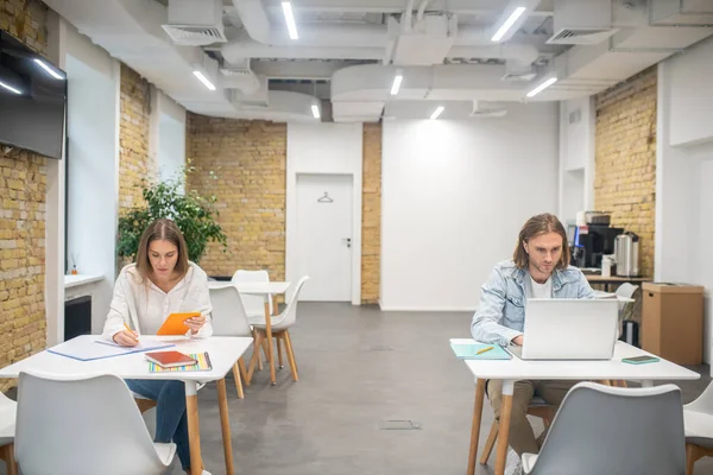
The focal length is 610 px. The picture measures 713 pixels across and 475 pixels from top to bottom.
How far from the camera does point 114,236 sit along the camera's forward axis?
657cm

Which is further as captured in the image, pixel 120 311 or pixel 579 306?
pixel 120 311

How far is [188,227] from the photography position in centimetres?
685

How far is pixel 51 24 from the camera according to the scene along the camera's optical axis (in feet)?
16.5

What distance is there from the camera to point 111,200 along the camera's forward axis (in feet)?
21.4

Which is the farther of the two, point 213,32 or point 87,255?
point 87,255

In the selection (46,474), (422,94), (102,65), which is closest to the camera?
(46,474)

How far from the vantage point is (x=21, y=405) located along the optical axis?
199 centimetres

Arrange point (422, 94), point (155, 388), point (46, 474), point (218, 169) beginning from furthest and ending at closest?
point (218, 169), point (422, 94), point (155, 388), point (46, 474)

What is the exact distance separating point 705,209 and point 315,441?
486 cm

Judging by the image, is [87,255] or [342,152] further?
[342,152]

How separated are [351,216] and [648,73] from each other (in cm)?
512

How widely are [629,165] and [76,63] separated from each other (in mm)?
6260

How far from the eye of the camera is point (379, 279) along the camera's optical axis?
10172 millimetres

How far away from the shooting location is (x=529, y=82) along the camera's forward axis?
25.0 feet

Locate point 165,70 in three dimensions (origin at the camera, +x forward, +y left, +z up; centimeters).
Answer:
(672, 209, 183)

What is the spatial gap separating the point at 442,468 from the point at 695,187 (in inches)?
187

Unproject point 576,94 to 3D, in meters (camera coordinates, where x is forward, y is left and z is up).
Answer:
(7.80, -2.81, 1.83)

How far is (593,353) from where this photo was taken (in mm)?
2645

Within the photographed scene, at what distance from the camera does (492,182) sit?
9.58 m

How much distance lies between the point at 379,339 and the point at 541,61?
4147mm

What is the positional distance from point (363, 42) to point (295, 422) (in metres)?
4.07

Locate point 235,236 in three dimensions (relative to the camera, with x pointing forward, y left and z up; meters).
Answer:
(10.05, 1.98, 0.01)
